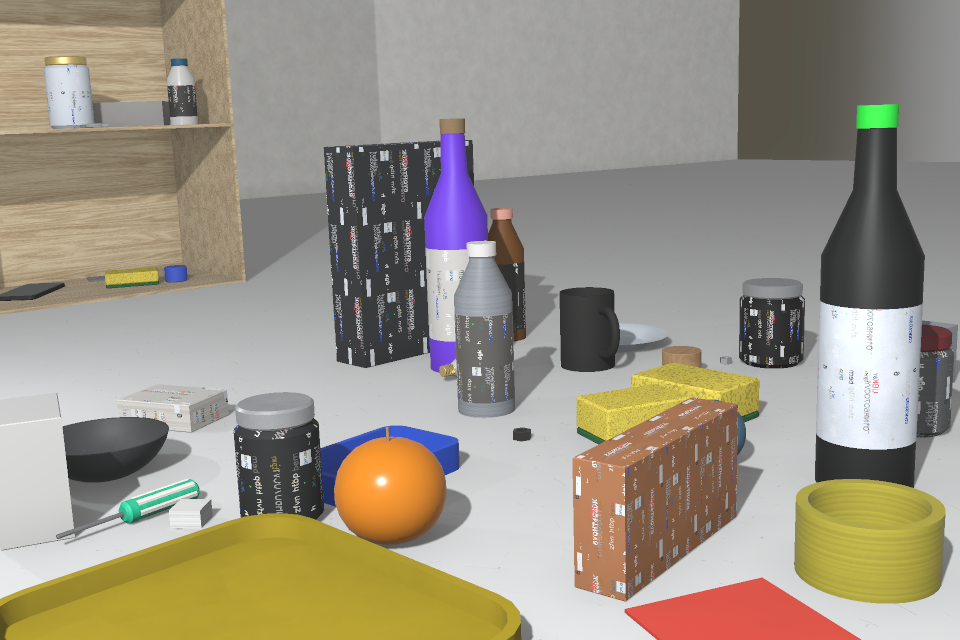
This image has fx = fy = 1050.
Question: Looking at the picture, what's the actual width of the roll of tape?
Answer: 3.5 inches

